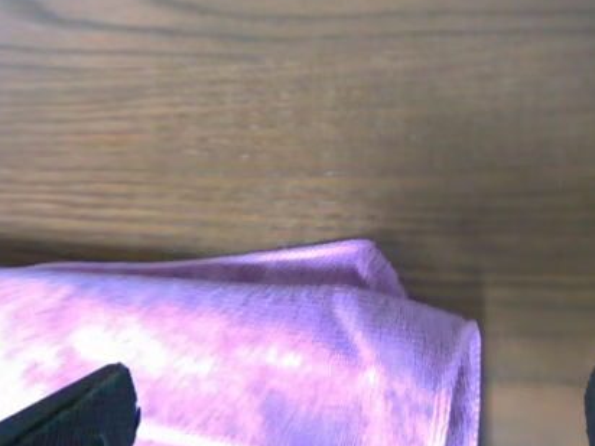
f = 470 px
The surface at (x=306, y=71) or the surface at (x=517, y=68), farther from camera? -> The surface at (x=306, y=71)
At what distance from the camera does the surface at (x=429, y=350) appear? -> 15.1 cm
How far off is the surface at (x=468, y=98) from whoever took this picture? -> 19.6 cm
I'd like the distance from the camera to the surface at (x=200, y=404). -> 18.0 cm
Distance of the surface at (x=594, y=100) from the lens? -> 17.9 cm
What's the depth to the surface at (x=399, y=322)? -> 15.9 cm
